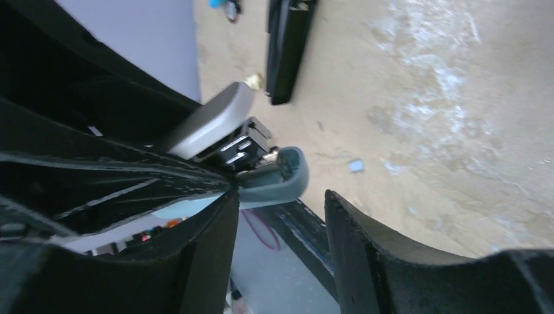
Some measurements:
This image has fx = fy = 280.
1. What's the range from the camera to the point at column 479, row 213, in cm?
23.5 centimeters
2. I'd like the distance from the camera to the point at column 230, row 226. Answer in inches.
5.0 inches
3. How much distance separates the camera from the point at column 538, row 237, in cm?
20.6 centimeters
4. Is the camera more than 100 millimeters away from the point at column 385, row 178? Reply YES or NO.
YES
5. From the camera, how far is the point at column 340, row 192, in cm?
37.4 centimeters
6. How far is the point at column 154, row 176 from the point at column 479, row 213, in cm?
25.0 centimeters
